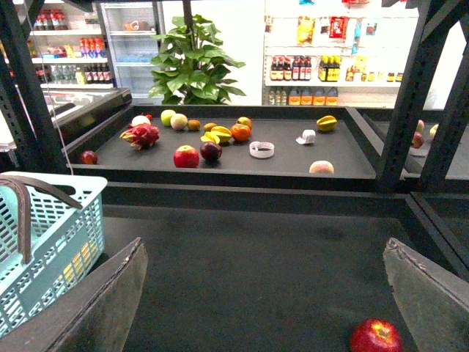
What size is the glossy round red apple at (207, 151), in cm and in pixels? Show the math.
Real size ≈ 7.9 cm
Edge pixels: (200, 151), (221, 151)
Size in the image = 221 - 200 = 21 px
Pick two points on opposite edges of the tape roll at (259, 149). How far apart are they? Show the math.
Real size ≈ 9.1 cm
Edge pixels: (250, 149), (273, 149)
Size in the image = 273 - 250 = 23 px
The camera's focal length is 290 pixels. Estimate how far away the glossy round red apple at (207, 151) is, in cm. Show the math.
Distance = focal length * real size / size in the image = 290 * 7.9 / 21 = 109.1 cm
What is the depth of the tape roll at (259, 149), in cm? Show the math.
Distance = focal length * real size / size in the image = 290 * 9.1 / 23 = 114.7 cm
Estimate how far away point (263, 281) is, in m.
0.619
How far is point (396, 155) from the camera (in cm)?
75.0
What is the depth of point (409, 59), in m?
0.650
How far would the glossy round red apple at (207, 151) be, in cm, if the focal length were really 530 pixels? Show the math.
Distance = focal length * real size / size in the image = 530 * 7.9 / 21 = 199.4 cm
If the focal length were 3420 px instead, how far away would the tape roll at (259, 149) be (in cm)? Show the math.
Distance = focal length * real size / size in the image = 3420 * 9.1 / 23 = 1353.1 cm
